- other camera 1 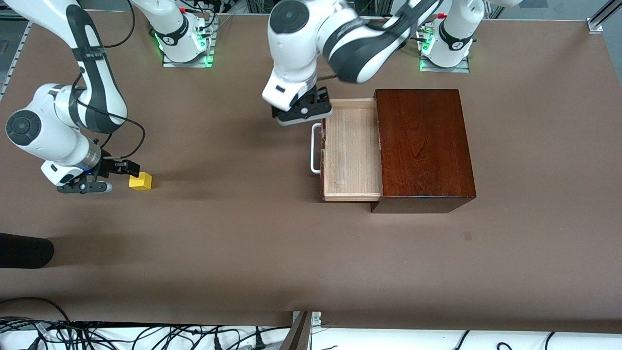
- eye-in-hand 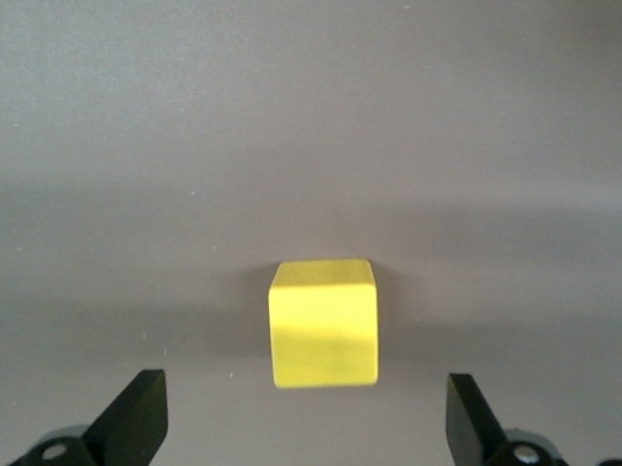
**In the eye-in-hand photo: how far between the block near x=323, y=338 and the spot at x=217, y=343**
Around 8.3 cm

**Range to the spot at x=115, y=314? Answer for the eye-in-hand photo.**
Around 27.7 cm

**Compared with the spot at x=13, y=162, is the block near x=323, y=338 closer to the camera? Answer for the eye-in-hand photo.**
Yes

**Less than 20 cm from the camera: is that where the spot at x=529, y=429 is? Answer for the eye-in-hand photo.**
No

